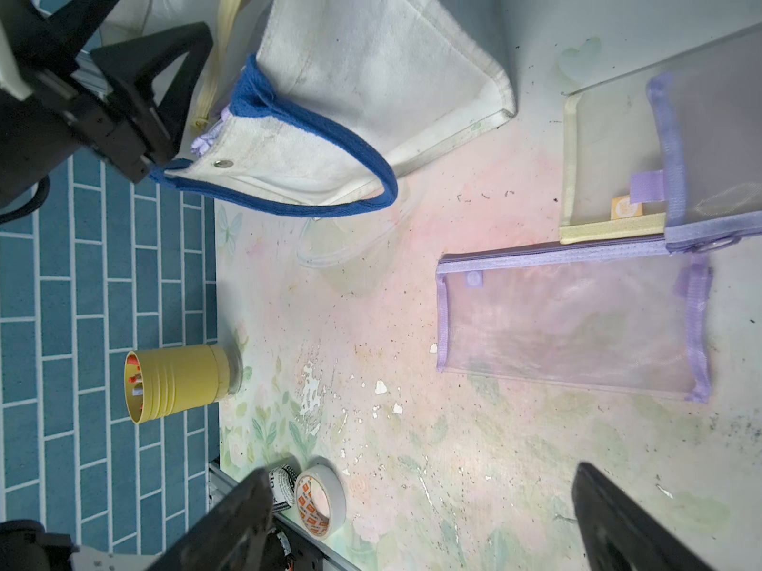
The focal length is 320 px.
1. Say whether the lilac-zippered pouch at (588, 316) is left of the gripper.
(a) No (b) Yes
a
